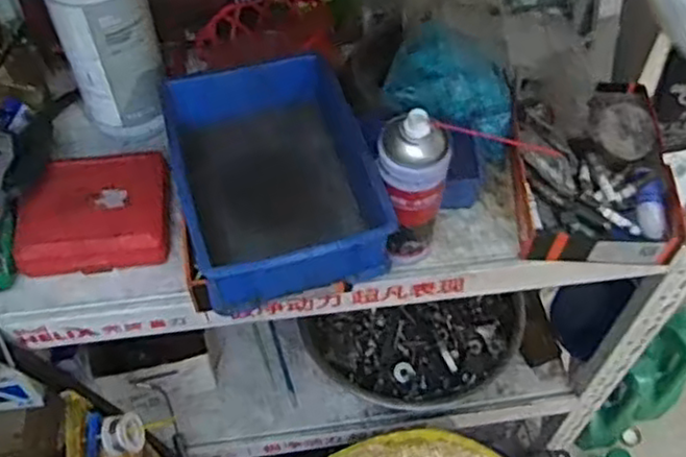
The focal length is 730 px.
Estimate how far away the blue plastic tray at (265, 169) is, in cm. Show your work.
Edge pixels: (250, 65), (309, 291)
Physical span ≈ 22.7 cm
Span in the image = √((309 - 250)² + (291 - 65)²) = 234 px
Distance from the camera = focal length · physical span / span in the image = 730 · 22.7 / 234 = 70.8 cm
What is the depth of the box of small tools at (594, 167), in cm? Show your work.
Edge pixels: (601, 83), (599, 262)
Physical span ≈ 19.5 cm
Span in the image = √((601 - 599)² + (262 - 83)²) = 179 px
Distance from the camera = focal length · physical span / span in the image = 730 · 19.5 / 179 = 79.5 cm
